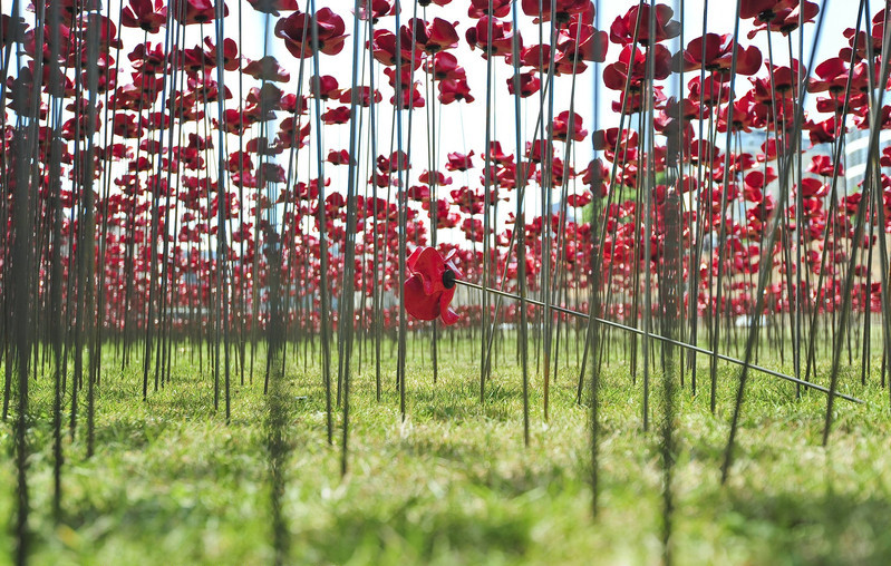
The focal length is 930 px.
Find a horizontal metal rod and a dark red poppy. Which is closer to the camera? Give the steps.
Horizontal metal rod: at (662, 338), depth ~ 91.8 cm
Dark red poppy: at (718, 55), depth ~ 117.4 cm
Comparison: 91.8 < 117.4
Closer: horizontal metal rod
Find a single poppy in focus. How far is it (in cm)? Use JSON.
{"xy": [431, 285], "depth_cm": 120.3}
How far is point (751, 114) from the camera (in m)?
1.41
